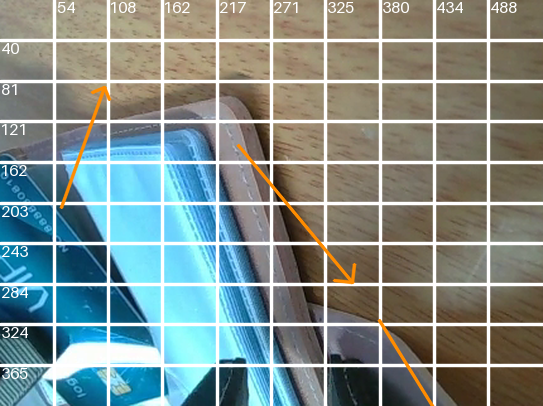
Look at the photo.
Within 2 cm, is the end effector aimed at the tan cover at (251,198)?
no
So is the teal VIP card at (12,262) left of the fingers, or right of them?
left
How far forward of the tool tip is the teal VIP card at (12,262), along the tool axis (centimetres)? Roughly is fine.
5 cm
